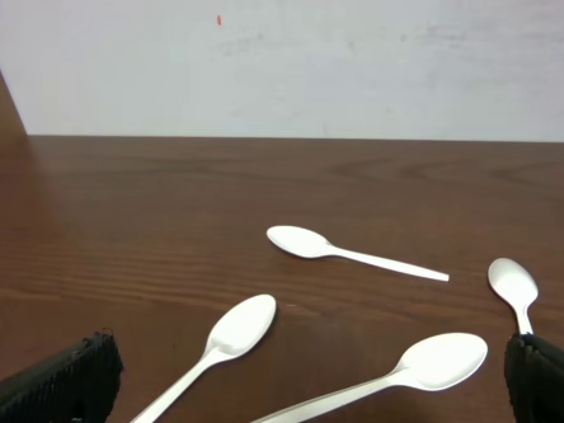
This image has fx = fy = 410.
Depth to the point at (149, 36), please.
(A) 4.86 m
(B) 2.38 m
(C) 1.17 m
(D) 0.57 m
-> (D)
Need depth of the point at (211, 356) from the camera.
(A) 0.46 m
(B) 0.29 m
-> (B)
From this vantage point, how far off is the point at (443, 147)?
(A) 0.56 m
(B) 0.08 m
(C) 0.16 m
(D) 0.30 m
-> (A)
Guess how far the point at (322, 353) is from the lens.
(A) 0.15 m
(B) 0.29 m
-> (B)
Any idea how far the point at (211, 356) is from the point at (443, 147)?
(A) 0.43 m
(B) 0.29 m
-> (A)
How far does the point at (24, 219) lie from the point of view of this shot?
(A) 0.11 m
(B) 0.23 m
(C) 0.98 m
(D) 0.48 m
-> (D)
